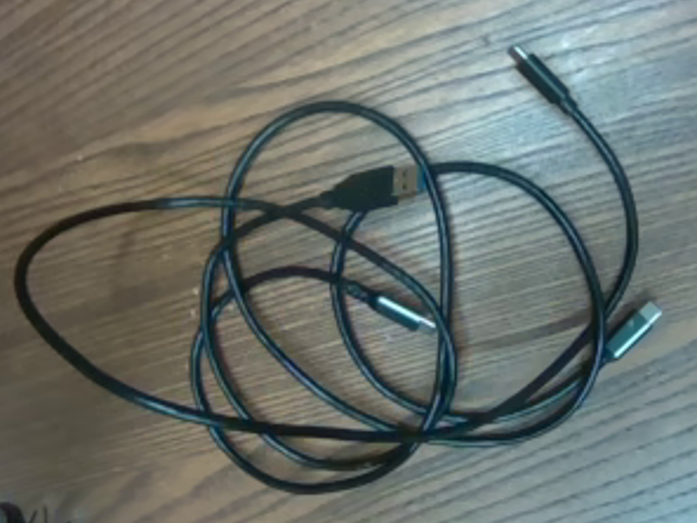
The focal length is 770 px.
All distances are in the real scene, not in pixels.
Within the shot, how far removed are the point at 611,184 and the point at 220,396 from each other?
213 mm

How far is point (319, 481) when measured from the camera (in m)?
0.376

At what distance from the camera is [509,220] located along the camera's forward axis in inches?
13.19

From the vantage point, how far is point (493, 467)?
35.0cm

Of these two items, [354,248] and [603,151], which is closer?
[603,151]

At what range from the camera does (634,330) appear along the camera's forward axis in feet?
1.042

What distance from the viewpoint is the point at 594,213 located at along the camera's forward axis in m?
0.324

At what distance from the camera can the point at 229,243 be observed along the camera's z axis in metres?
0.367

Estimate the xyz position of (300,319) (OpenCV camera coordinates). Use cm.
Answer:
(-2.2, 2.8, 36.9)

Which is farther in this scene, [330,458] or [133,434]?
[133,434]

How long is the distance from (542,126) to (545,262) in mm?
60

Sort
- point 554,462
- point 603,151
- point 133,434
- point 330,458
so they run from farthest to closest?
point 133,434
point 330,458
point 554,462
point 603,151

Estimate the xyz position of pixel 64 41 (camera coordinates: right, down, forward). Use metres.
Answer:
(-0.136, -0.107, 0.388)

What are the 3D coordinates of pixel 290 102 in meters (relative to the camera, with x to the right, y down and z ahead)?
(-0.025, -0.073, 0.358)

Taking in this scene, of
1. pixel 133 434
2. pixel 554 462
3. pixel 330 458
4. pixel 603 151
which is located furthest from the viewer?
pixel 133 434

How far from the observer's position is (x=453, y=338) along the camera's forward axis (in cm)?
33.7

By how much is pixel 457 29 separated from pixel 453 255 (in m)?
0.100

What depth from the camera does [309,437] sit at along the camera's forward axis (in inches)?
14.64

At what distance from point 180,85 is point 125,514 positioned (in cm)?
22.2

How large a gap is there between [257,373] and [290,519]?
0.248 feet

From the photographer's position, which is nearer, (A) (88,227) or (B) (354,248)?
(B) (354,248)

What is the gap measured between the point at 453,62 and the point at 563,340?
13.3 cm

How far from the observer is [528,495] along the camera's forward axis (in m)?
0.347
